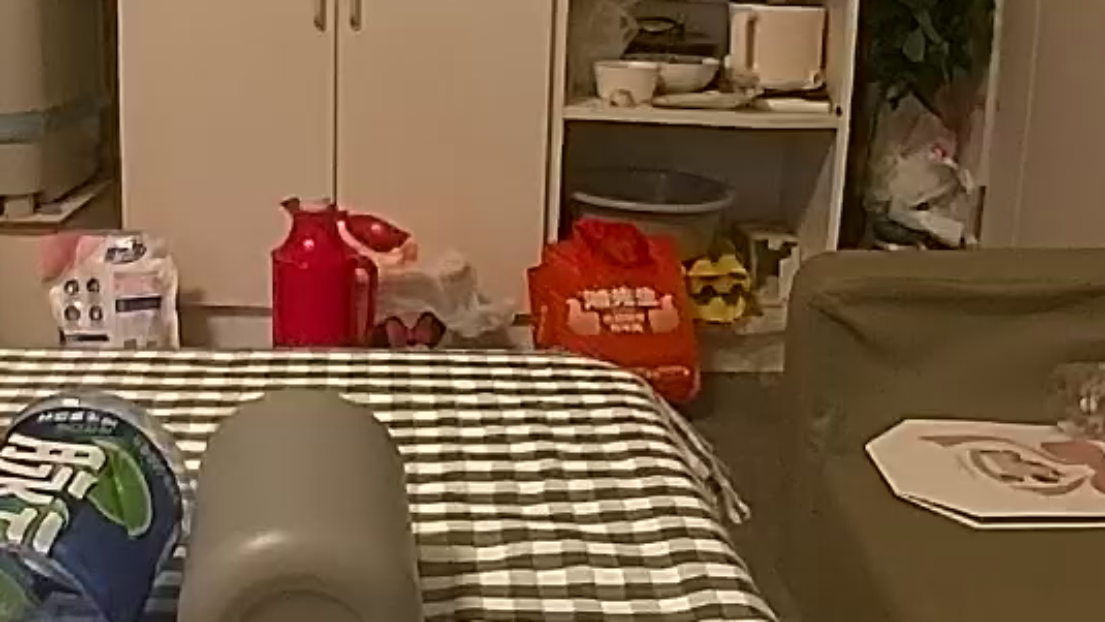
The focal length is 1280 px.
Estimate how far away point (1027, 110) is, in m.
1.983
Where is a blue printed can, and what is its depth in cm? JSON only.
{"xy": [52, 554], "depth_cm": 32.5}
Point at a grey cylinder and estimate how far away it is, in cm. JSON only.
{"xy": [306, 618], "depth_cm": 34.0}
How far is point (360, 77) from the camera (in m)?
1.968
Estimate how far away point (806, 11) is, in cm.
206.3
